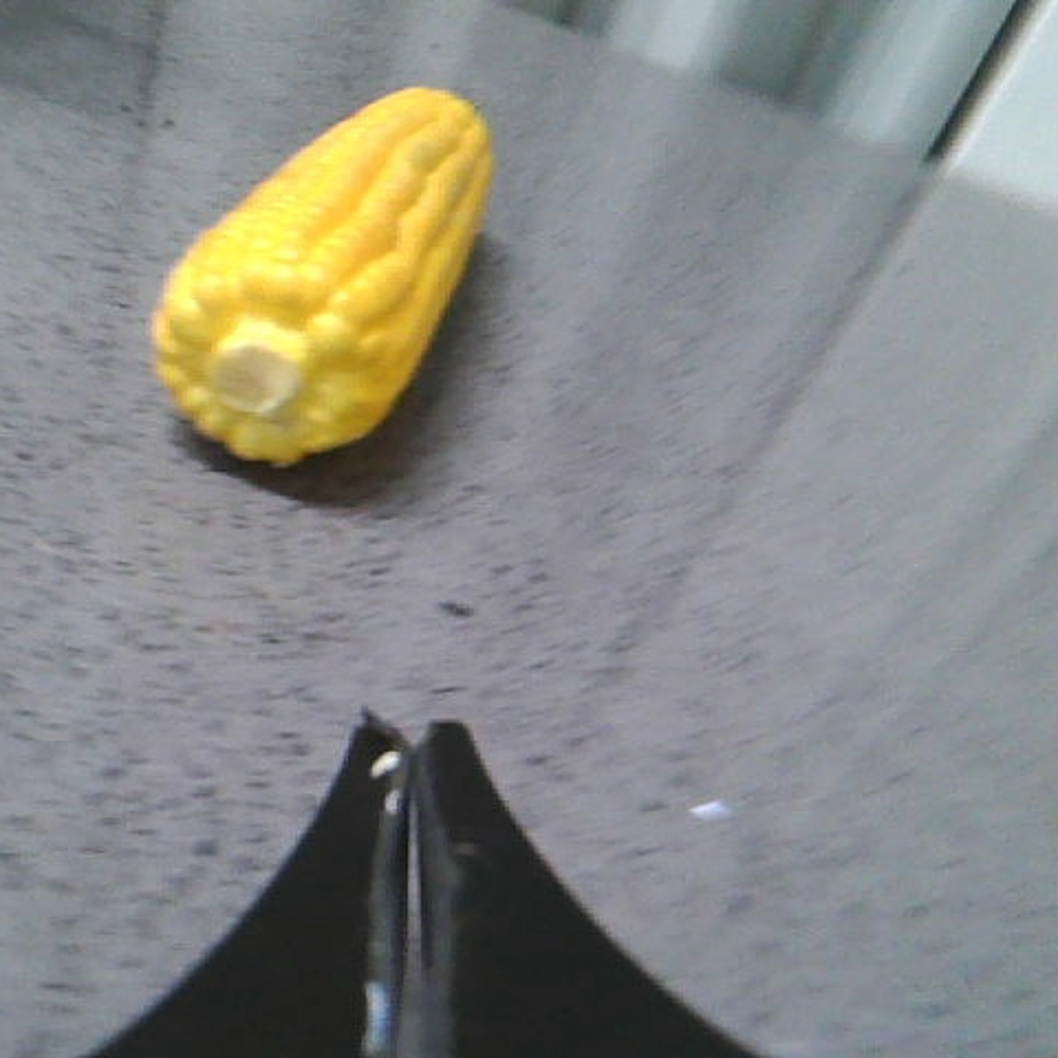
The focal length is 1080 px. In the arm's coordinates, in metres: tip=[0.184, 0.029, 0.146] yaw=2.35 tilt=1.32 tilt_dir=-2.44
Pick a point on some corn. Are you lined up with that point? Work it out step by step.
Corn: pixel (303, 307)
Where the gripper would land, going straight down: (343, 990)
Error right in the picture ≈ -0.020 m
Error up in the picture ≈ 0.098 m
Picture right, in the arm's axes = (cos(yaw), sin(yaw)) = (cos(2.35), sin(2.35)) = (-0.703, 0.711)
Picture up, in the arm's axes = (-sin(yaw), cos(yaw)) = (-0.711, -0.703)
Move = error right * picture right + error up * picture up = -0.020 * (-0.703, 0.711) + 0.098 * (-0.711, -0.703) = (-0.056, -0.083) m
Target = tip + move = (0.184, 0.029) + (-0.056, -0.083) = (0.128, -0.054) m
Distance to move = sqrt((-0.056)^2 + (-0.083)^2) = 0.100 m
Lined up (within 0.02 m)? 0.100 >= 0.02, so no
